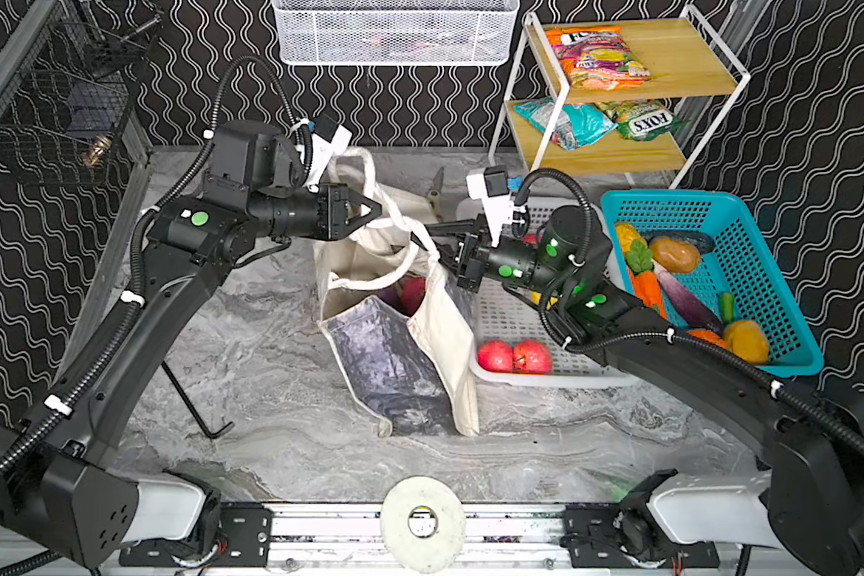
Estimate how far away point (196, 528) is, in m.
0.651
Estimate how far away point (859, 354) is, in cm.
75.2
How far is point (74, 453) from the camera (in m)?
0.400
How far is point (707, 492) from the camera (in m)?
0.577
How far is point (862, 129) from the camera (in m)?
0.749
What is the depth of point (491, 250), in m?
0.665
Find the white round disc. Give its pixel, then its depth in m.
(418, 554), 0.742 m
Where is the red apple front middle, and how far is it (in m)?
(530, 357), 0.867 m
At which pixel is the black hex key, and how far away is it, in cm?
(168, 368), 91.3 cm
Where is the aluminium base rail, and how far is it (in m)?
(334, 537), 0.772 m
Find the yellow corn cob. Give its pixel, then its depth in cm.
(628, 233), 102.1 cm
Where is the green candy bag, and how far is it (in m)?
(644, 120), 1.019 m
